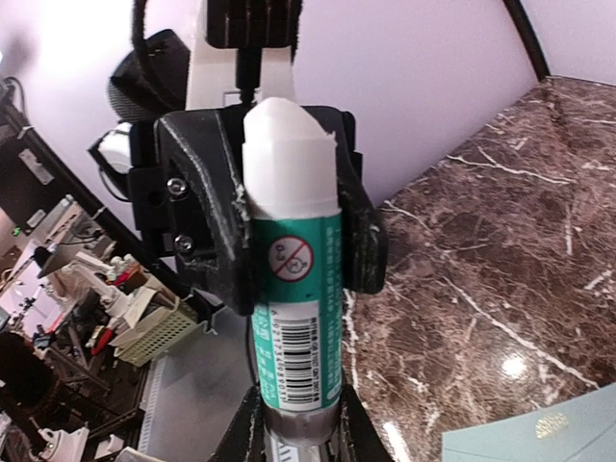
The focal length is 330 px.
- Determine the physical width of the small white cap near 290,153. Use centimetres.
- 2.0 centimetres
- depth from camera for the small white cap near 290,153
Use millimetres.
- 64 millimetres
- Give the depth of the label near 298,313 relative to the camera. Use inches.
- 2.8 inches
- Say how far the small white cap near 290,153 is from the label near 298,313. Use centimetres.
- 3.4 centimetres
